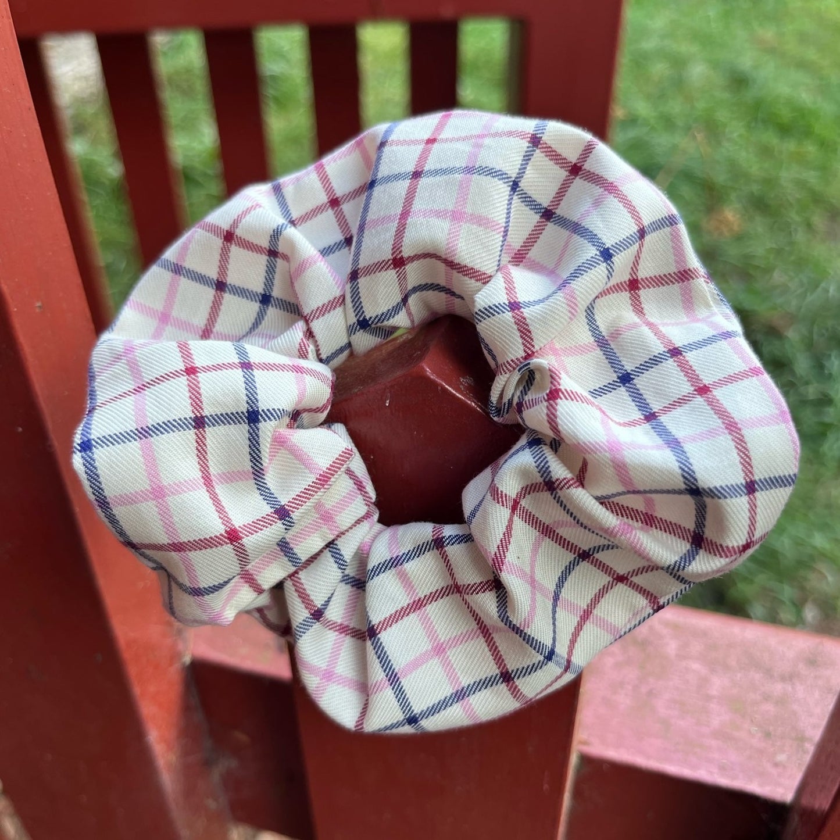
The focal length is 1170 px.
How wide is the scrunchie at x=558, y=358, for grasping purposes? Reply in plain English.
Somewhere near 115 mm.
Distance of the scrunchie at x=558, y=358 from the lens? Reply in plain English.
Roughly 189 mm.
